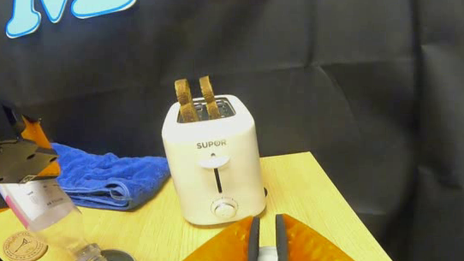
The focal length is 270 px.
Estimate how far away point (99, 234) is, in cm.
31.6
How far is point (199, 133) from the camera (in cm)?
33.4
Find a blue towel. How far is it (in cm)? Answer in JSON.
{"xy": [109, 181], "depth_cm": 41.0}
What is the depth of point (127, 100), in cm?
52.8
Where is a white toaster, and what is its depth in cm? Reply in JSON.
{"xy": [211, 147], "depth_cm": 33.3}
